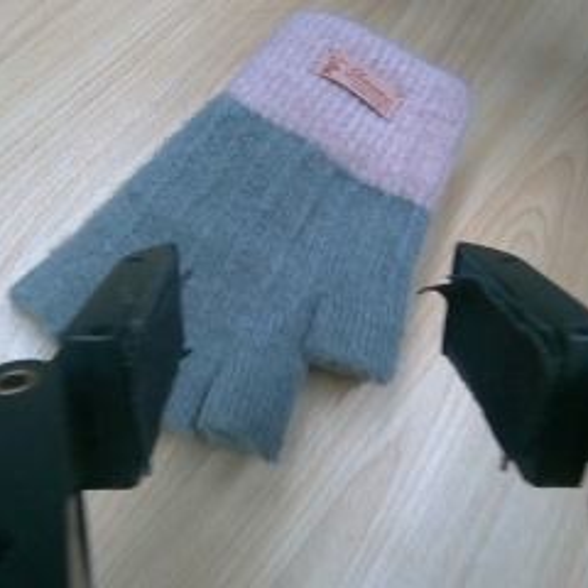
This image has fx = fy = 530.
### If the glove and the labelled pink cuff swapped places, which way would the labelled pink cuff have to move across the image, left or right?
left

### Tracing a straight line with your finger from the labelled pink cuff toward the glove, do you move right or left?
left

